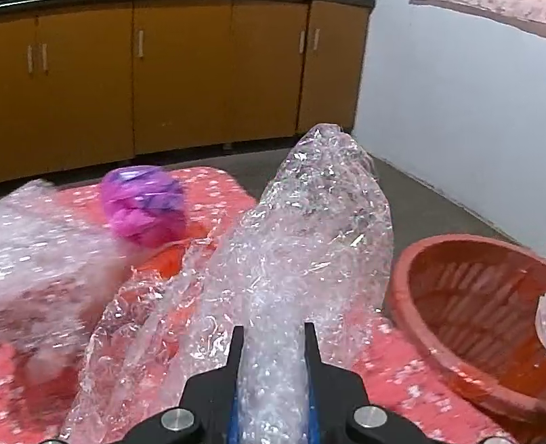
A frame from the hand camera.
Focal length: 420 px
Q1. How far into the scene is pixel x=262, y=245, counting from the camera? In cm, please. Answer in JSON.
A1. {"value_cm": 13.9}

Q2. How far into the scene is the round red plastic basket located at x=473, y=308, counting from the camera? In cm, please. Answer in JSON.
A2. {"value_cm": 49.7}

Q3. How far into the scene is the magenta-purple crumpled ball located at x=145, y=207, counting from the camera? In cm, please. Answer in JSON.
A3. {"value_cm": 27.8}

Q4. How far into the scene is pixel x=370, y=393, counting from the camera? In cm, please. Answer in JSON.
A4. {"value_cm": 26.5}

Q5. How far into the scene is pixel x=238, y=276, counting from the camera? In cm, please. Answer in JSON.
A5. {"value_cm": 13.0}

